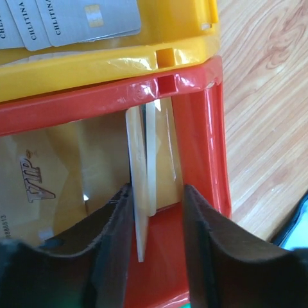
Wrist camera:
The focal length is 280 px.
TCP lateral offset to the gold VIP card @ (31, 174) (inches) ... 3 left
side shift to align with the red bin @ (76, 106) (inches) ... 1 left
